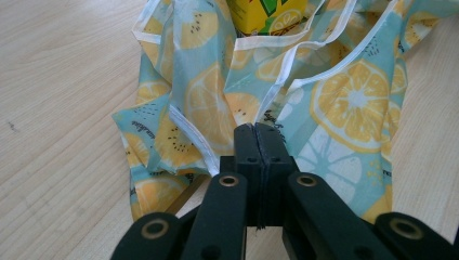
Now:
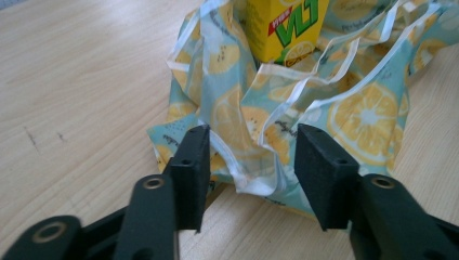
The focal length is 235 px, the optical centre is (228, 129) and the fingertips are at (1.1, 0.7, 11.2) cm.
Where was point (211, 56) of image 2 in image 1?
[183, 26]
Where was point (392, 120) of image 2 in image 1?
[384, 100]
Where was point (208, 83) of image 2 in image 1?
[180, 61]
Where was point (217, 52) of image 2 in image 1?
[190, 21]
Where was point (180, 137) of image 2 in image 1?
[152, 123]
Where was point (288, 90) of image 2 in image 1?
[277, 64]
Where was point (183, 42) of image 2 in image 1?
[153, 7]
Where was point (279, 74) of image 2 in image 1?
[262, 44]
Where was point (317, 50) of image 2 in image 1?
[306, 19]
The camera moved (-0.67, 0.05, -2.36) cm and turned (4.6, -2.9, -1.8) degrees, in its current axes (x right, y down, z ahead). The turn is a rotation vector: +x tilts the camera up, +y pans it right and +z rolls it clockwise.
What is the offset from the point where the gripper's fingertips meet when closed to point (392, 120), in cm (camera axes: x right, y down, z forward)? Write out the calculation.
In image 1: (384, 100)
Lens distortion: small
Without the rotation = (384, 100) rotated by (-4.6, 2.9, 1.8) degrees = (401, 124)
Shift in x = 401 - 392 = 9 px, too small to triangulate
Depth by eye ≈ 14.8 cm
Right of the camera = (x - centre x) · depth / focal length = (392 - 228) · 14.8 / 235 = 10.3 cm
Down from the camera = (y - centre y) · depth / focal length = (120 - 129) · 14.8 / 235 = -0.6 cm
Offset = (right, down, depth) - fingertips = (10.3, -0.6, 14.8) - (1.1, 0.7, 11.2) = (9.2, -1.3, 3.6) cm
Is that point where the fingertips would close? no
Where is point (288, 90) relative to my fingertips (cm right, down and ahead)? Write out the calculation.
In image 1: (277, 64)
Lens distortion: small
Without the rotation = (277, 64) rotated by (-4.6, 2.9, 1.8) degrees = (290, 85)
Shift in y = 85 - 90 = -5 px, too small to triangulate
Depth by eye ≈ 17.1 cm
Right of the camera = (x - centre x) · depth / focal length = (288 - 228) · 17.1 / 235 = 4.4 cm
Down from the camera = (y - centre y) · depth / focal length = (90 - 129) · 17.1 / 235 = -2.8 cm
Offset = (right, down, depth) - fingertips = (4.4, -2.8, 17.1) - (1.1, 0.7, 11.2) = (3.3, -3.5, 5.9) cm
Is that point where the fingertips would close? no
